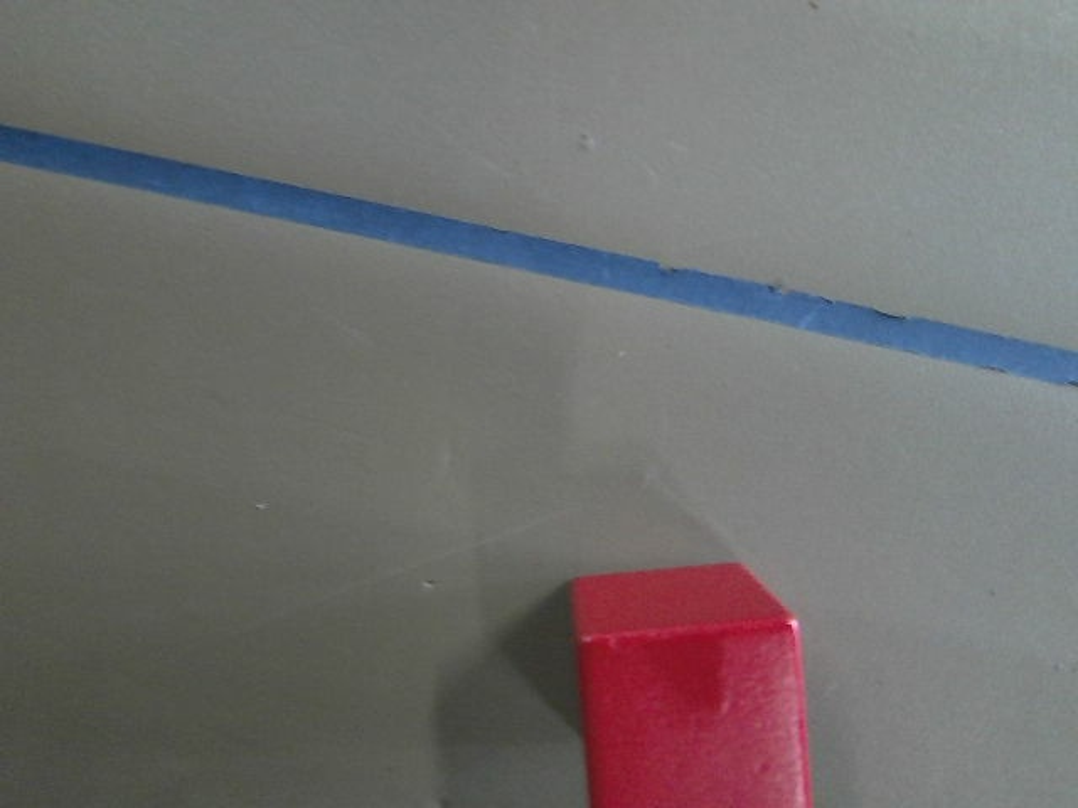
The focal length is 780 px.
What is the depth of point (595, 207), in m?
0.215
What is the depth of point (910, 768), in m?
0.224
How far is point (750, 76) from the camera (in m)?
0.213
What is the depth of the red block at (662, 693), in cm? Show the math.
Real size ≈ 4.9 cm
Endpoints: (582, 700), (802, 682)
Size in pixels = sqrt((802 - 582)^2 + (700 - 682)^2) = 221 px
Depth = focal length * real size / size in pixels = 780 * 4.9 / 221 = 17.3 cm
